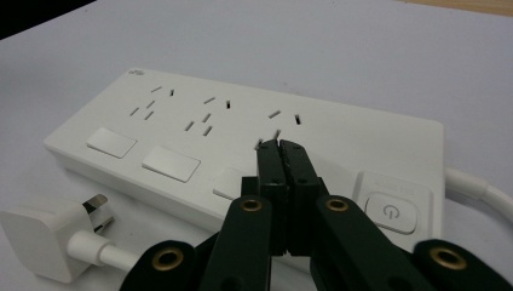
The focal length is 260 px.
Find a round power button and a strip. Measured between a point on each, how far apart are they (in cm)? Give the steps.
Round power button: at (392, 212), depth ≈ 10.0 cm
Strip: at (182, 121), depth ≈ 15.4 cm
Offset across the image ≈ 10.3 cm
Depth offset = 15.4 - 10.0 = 5.4 cm
Straight-line distance = sqrt(offset across the image^2 + depth offset^2) = sqrt(10.3^2 + 5.4^2) = 11.6 cm
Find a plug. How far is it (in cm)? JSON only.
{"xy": [42, 239], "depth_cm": 11.0}
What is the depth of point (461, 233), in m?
0.117
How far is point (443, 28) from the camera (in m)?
0.229
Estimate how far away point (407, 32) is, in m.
0.232
